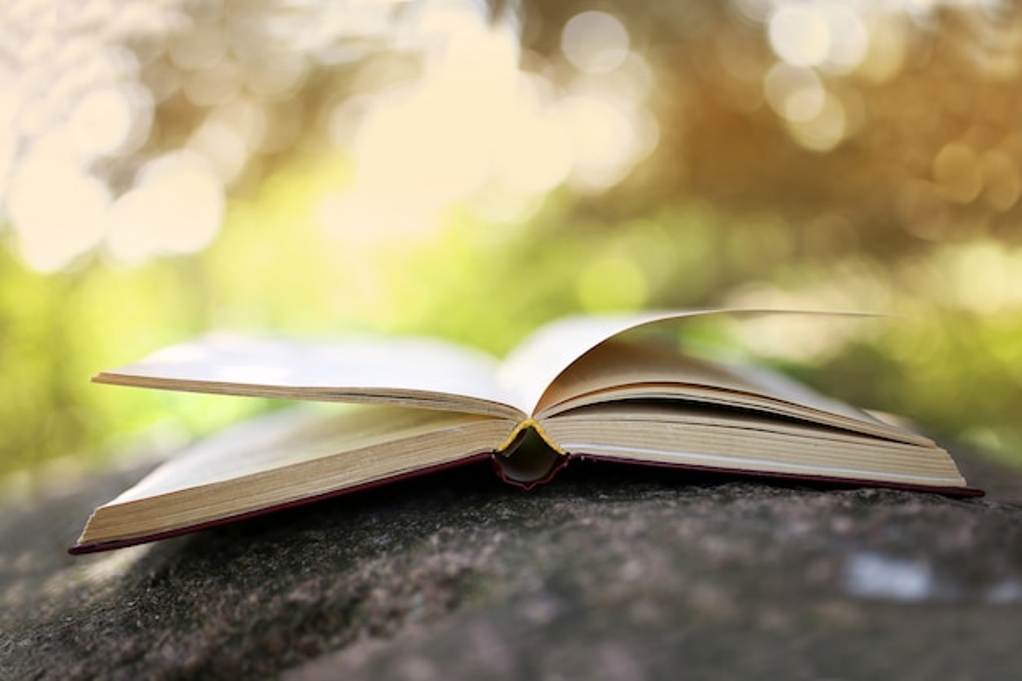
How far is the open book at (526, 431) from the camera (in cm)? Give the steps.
Opposite edges: (73, 545), (973, 488)
True size: about 28.8 cm
Size in the image = sqrt((973 - 73)^2 + (545 - 488)^2) = 902 px
Focal length: about 1270 px
Distance = focal length * true size / size in the image = 1270 * 28.8 / 902 = 40.5 cm
